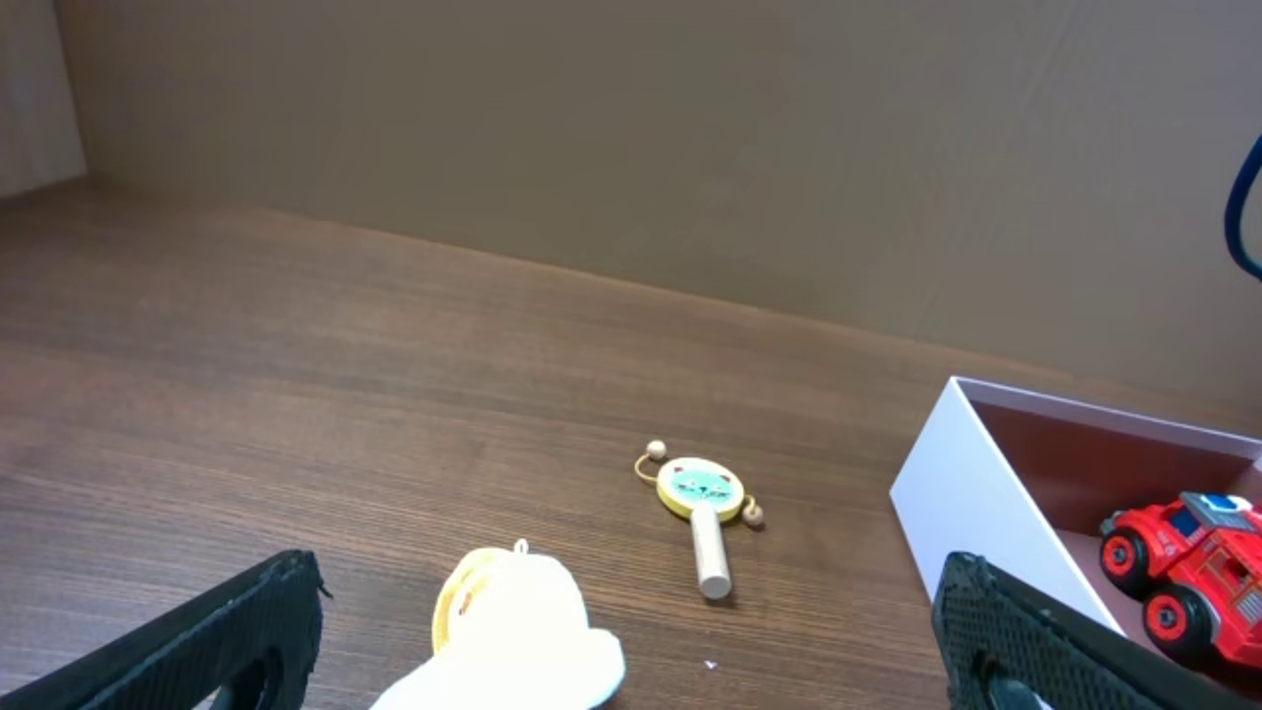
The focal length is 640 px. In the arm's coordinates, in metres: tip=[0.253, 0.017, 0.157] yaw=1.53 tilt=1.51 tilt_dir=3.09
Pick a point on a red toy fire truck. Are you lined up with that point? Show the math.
Red toy fire truck: pixel (1180, 549)
Going straight down, the gripper lands: below the picture
Gap right in the picture ≈ 0.321 m
Gap up in the picture ≈ 0.179 m
Picture right, in the arm's axes = (cos(yaw), sin(yaw)) = (cos(1.53), sin(1.53)) = (0.041, 0.999)
Picture up, in the arm's axes = (-sin(yaw), cos(yaw)) = (-0.999, 0.041)
Move = gap right × picture right + gap up × picture up = 0.321 × (0.041, 0.999) + 0.179 × (-0.999, 0.041) = (-0.166, 0.328) m
New position = tip + move = (0.253, 0.017) + (-0.166, 0.328) = (0.087, 0.345) m
Distance to move = √((-0.166)² + 0.328²) = 0.368 m
Lined up (within 0.02 m)? 0.368 ≥ 0.02, so no
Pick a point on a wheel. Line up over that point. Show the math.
Wheel: pixel (1124, 551)
Going straight down, the gripper lands: below the picture
Gap right in the picture ≈ 0.319 m
Gap up in the picture ≈ 0.200 m
Picture right, in the arm's axes = (cos(yaw), sin(yaw)) = (cos(1.53), sin(1.53)) = (0.041, 0.999)
Picture up, in the arm's axes = (-sin(yaw), cos(yaw)) = (-0.999, 0.041)
Move = gap right × picture right + gap up × picture up = 0.319 × (0.041, 0.999) + 0.200 × (-0.999, 0.041) = (-0.187, 0.327) m
New position = tip + move = (0.253, 0.017) + (-0.187, 0.327) = (0.066, 0.344) m
Distance to move = √((-0.187)² + 0.327²) = 0.377 m
Already lined up (within 0.02 m)? 0.377 ≥ 0.02, so no
